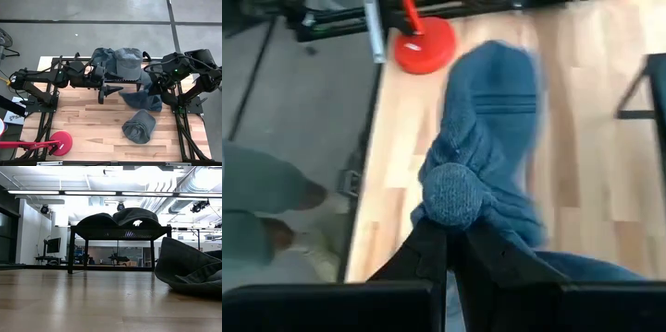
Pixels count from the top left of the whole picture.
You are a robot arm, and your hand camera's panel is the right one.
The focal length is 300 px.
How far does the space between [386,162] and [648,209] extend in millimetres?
467

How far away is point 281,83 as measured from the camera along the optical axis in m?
2.123

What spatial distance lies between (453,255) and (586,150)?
0.518m

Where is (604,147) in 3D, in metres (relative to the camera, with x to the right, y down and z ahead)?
(0.277, -0.031, 0.535)

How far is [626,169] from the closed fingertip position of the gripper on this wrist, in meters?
0.503

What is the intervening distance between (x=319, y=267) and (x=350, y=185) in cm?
113.0

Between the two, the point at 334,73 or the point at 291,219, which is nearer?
the point at 291,219

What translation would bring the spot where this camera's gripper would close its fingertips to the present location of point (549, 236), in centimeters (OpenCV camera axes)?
(17.0, 9.7, 39.1)

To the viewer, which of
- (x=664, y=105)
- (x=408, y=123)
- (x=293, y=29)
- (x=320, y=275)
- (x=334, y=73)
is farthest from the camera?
(x=334, y=73)

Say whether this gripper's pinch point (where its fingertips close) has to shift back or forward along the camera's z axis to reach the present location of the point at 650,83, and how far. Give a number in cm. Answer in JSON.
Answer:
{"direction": "forward", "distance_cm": 27.9}

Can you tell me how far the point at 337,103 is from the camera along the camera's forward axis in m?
1.912

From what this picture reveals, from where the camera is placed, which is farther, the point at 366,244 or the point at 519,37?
the point at 519,37

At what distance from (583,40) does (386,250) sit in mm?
573

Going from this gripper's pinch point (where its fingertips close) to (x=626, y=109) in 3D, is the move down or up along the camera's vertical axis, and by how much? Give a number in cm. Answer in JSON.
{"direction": "up", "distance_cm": 11.9}

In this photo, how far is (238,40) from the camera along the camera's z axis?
247.9 cm

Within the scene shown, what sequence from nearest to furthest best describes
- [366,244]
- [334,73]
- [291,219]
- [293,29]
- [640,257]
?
[640,257], [366,244], [293,29], [291,219], [334,73]

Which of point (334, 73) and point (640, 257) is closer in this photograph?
point (640, 257)

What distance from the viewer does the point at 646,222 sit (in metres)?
0.478

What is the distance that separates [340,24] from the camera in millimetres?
800

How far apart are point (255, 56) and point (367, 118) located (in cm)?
228.8

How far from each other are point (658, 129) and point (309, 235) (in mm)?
1533

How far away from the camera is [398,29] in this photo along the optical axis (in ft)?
2.259

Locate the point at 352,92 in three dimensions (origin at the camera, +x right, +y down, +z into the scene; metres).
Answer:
(-0.598, -0.481, 1.911)

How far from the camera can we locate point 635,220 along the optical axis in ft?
1.586

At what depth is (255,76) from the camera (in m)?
2.233

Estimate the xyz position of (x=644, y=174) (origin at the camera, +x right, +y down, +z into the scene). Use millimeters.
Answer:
(324, 14, 505)

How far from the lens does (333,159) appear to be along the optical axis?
5.763 ft
